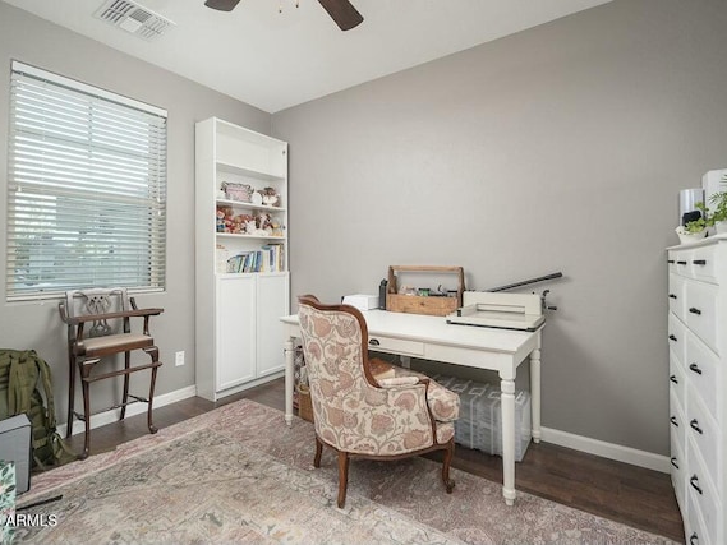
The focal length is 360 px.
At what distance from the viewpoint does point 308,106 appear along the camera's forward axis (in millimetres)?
3490

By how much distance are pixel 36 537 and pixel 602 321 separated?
2.96m

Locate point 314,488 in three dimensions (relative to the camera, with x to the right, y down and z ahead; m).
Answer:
(-0.24, 1.10, 1.83)

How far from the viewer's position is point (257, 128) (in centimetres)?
366

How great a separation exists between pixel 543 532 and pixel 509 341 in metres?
0.81

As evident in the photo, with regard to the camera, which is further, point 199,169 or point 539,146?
point 199,169

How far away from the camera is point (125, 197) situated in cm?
273

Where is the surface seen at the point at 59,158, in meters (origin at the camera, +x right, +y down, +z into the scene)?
(-2.00, -0.75, 2.41)

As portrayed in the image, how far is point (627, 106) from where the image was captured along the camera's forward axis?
2021 mm

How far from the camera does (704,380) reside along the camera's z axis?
1.16 metres

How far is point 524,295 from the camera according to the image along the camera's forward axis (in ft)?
7.27

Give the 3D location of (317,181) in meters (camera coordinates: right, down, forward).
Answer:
(-0.43, -0.87, 3.44)

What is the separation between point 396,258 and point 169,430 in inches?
80.8

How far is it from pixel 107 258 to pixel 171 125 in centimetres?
119

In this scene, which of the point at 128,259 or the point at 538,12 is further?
the point at 128,259

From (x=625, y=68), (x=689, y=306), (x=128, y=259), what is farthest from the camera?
(x=128, y=259)

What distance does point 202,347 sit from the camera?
10.2ft

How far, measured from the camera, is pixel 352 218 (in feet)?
10.5

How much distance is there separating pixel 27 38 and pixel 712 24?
12.8ft

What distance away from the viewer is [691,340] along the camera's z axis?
133 cm

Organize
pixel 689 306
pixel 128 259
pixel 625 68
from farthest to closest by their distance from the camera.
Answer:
pixel 128 259 → pixel 625 68 → pixel 689 306

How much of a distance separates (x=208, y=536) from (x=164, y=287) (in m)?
1.99

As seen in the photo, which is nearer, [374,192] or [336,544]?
[336,544]
